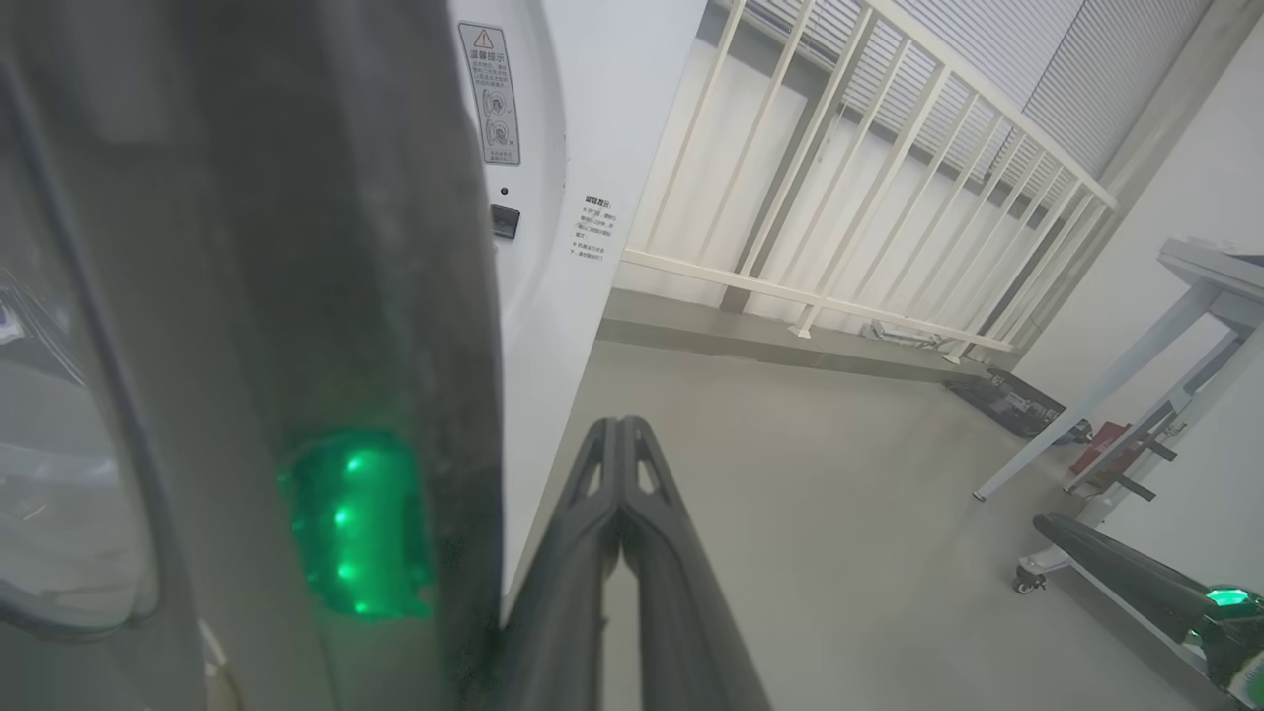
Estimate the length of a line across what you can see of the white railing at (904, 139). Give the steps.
True size ~ 84.3 cm
Edge pixels: (832, 311), (944, 44)
Size in pixels = sqrt((944 - 832)**2 + (311 - 44)**2) = 290 px
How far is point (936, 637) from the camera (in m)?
0.765
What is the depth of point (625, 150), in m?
0.337
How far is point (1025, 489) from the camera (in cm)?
138.2
